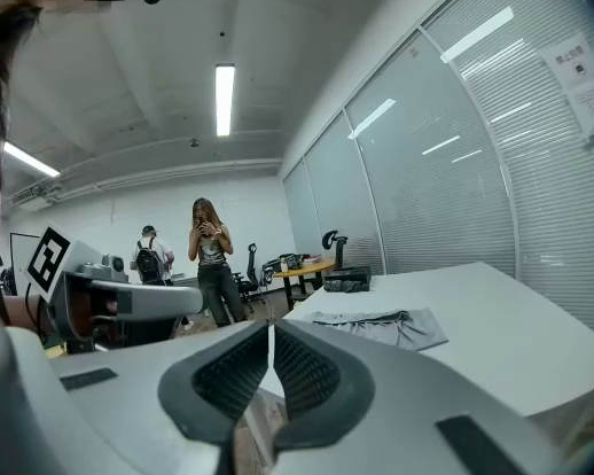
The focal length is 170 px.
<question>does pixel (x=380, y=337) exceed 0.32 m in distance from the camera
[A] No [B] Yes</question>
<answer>[B]</answer>
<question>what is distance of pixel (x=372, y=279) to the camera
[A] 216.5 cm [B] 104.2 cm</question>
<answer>[B]</answer>
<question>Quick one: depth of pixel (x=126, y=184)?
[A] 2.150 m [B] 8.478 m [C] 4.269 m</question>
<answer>[A]</answer>
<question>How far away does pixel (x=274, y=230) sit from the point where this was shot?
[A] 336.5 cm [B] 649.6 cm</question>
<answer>[A]</answer>
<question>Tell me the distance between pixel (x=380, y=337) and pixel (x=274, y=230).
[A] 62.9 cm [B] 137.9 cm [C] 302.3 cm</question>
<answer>[C]</answer>
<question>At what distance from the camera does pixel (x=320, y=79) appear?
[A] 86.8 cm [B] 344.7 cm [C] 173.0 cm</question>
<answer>[C]</answer>
